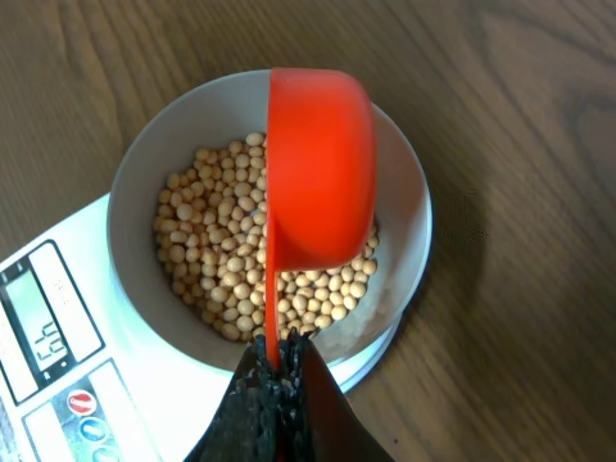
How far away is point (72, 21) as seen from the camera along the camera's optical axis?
0.28 metres

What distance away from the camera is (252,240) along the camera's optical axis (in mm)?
181

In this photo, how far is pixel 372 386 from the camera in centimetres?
21.5

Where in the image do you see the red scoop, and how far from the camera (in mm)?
(320, 162), 110 mm

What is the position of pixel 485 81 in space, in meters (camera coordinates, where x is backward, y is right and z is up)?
(-0.266, 0.109, 0.092)

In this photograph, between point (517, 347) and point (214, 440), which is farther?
point (517, 347)

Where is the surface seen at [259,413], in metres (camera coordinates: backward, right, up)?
(-0.068, -0.008, -0.030)

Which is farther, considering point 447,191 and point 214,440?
point 447,191

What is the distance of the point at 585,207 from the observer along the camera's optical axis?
24.4 cm

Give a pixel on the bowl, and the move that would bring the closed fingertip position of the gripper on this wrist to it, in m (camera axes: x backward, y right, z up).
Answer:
(407, 199), offset (-0.070, 0.047, 0.046)

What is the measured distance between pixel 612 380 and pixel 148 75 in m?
0.31

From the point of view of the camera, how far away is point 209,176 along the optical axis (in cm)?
18.8

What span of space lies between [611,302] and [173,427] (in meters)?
0.23

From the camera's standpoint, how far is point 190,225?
179mm

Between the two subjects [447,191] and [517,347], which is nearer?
[517,347]

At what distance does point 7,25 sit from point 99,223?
0.19m

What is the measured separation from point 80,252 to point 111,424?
0.09 meters

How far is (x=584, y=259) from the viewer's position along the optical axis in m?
0.24

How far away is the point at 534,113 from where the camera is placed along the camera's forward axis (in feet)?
0.85
